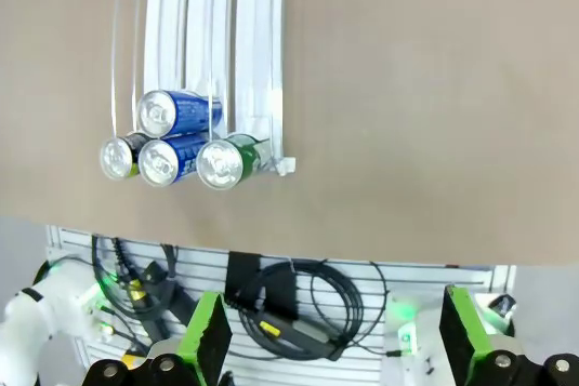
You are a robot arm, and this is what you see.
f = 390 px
The real-world width of the green Chilsung can located at (231, 159) is close to 5cm.
